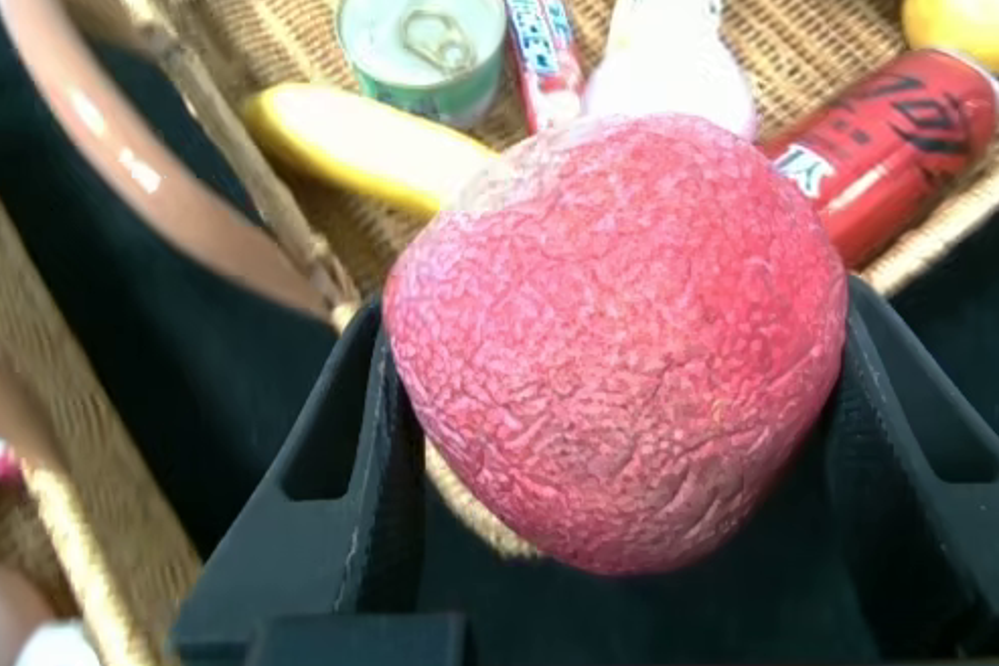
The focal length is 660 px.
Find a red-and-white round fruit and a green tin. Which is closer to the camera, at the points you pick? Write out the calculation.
Red-and-white round fruit: at (617, 302), depth ~ 8.1 cm
Green tin: at (422, 11), depth ~ 24.3 cm
Comparison: 8.1 < 24.3
Closer to the camera: red-and-white round fruit
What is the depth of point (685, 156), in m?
0.090
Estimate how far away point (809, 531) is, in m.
0.232
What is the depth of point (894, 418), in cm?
8.5
